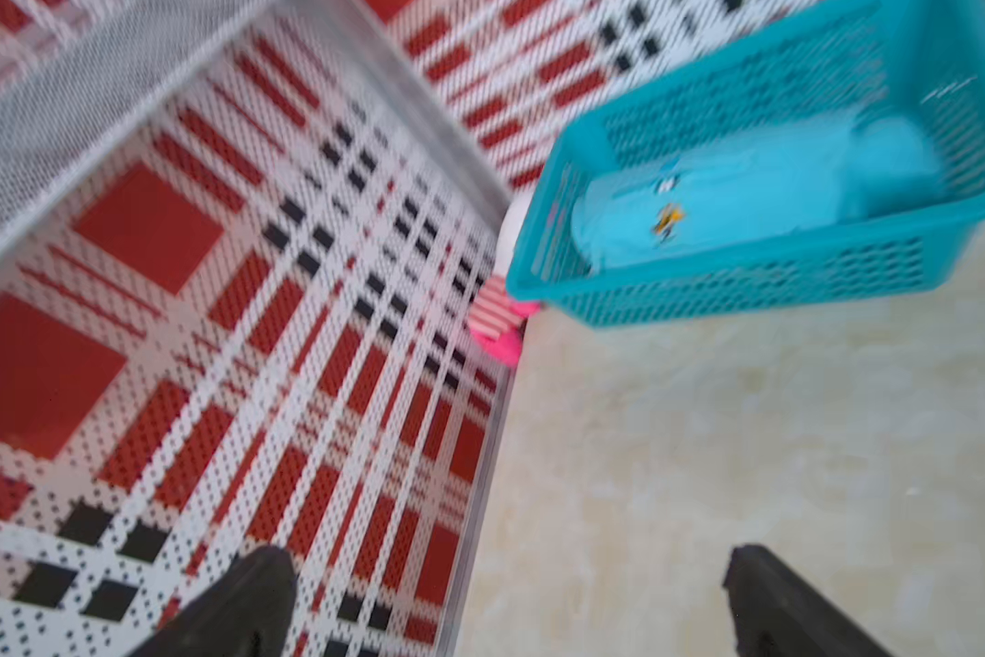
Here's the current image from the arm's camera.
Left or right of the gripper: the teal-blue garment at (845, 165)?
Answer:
right
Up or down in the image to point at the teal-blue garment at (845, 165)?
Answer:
up
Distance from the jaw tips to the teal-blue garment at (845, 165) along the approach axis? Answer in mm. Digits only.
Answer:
265
